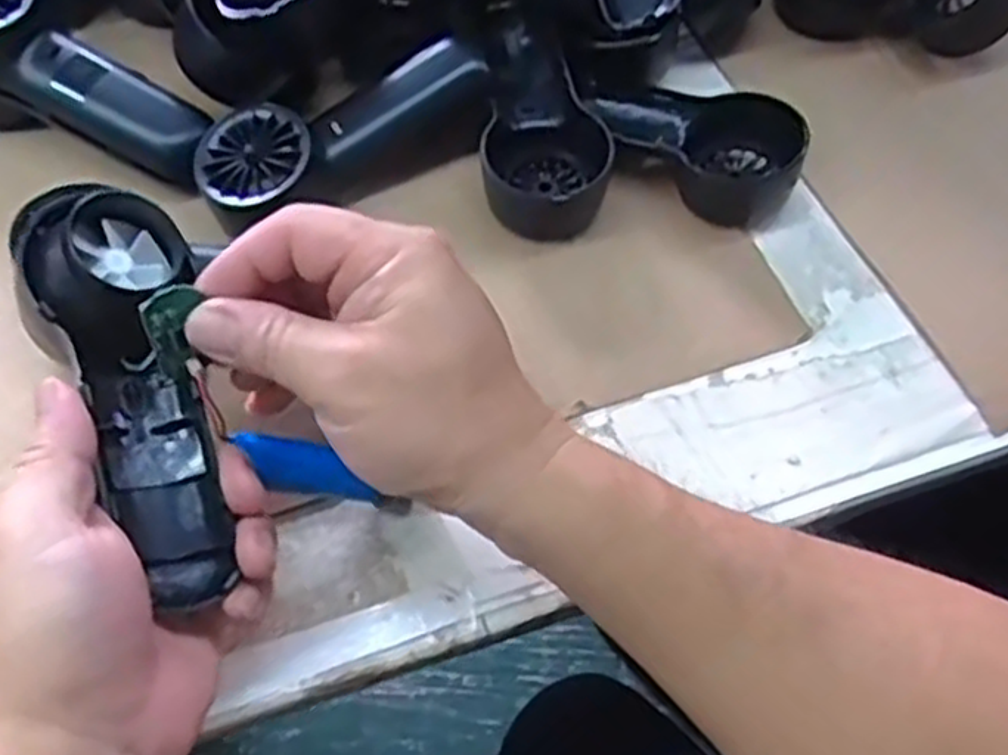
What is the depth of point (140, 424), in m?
0.326
